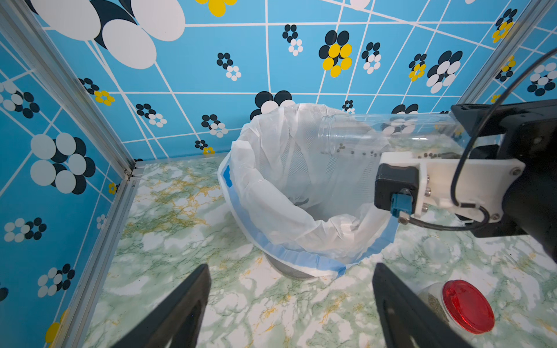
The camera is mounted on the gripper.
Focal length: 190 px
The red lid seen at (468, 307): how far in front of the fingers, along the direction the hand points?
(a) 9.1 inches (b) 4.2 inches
b
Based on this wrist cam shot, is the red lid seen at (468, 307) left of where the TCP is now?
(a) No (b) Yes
a
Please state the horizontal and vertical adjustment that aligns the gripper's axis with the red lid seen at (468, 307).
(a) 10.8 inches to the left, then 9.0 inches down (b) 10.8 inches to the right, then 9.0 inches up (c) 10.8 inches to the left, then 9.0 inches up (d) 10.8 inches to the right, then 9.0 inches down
d
